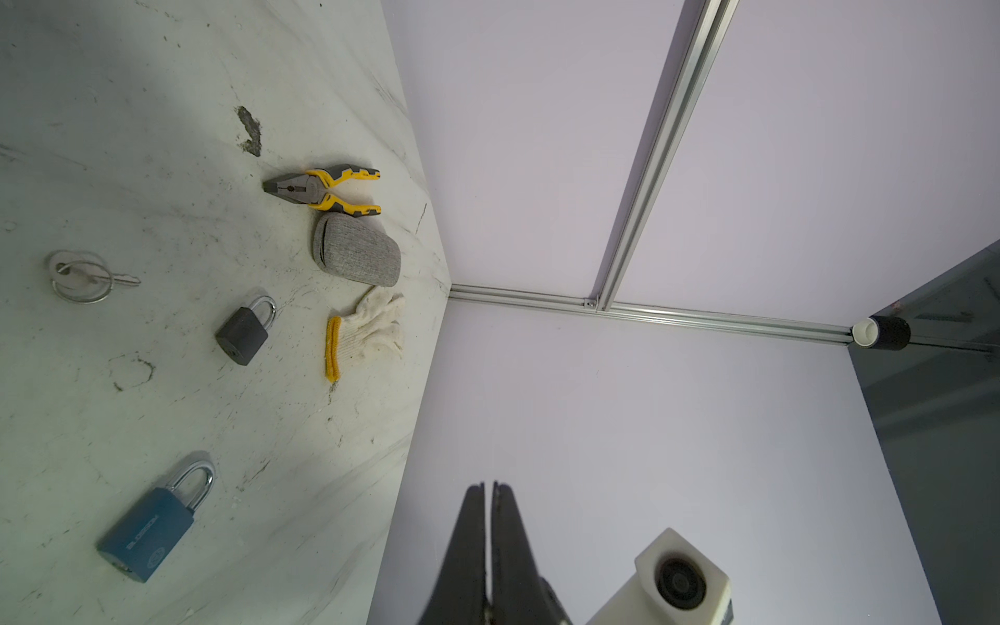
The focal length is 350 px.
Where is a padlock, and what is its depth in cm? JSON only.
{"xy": [147, 532], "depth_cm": 20.5}
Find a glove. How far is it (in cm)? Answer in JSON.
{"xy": [370, 330], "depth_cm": 44.8}
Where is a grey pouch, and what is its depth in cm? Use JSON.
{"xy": [355, 252], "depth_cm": 35.8}
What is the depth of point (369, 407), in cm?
50.4
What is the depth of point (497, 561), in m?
0.073
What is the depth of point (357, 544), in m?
0.513
